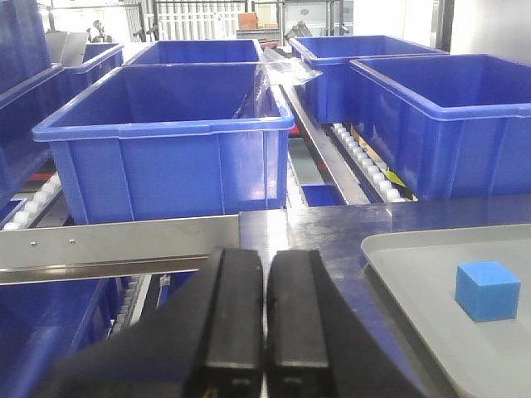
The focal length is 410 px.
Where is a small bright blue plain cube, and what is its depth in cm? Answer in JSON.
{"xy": [487, 289], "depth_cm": 32.8}
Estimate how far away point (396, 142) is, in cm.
73.9
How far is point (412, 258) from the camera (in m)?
0.44
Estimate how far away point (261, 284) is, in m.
0.10
